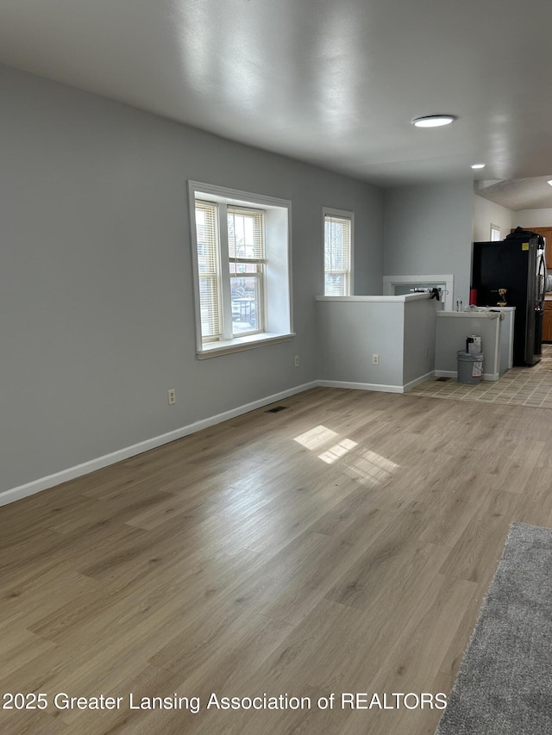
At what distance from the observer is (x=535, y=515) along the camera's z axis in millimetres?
2949

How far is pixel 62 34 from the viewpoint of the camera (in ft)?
8.87

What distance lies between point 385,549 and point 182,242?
2857mm

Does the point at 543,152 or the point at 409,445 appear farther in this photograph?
the point at 543,152

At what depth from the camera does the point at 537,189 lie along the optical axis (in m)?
8.56

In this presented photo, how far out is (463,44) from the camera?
2.91m

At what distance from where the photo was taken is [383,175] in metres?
6.88

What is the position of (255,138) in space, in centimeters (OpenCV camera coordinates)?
(-17, -197, 481)

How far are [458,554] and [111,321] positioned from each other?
2.62m

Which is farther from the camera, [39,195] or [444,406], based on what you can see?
[444,406]

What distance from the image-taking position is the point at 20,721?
65.5 inches

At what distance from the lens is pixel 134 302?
401cm

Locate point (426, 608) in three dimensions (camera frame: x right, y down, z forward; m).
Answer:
(0.58, 0.94, 2.17)

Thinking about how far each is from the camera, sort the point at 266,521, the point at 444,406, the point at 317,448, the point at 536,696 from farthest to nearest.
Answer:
the point at 444,406 > the point at 317,448 > the point at 266,521 > the point at 536,696

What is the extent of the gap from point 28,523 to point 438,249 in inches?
254

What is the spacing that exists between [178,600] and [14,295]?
199cm

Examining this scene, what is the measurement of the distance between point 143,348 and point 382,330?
285cm

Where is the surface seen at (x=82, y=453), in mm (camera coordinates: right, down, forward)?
(-1292, 576, 3729)

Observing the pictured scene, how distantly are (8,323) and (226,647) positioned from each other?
7.24 ft

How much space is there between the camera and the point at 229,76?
10.8 feet

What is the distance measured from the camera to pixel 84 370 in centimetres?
367

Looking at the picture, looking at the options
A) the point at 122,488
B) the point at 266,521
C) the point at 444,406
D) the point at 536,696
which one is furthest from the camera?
the point at 444,406

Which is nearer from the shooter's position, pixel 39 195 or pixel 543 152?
pixel 39 195
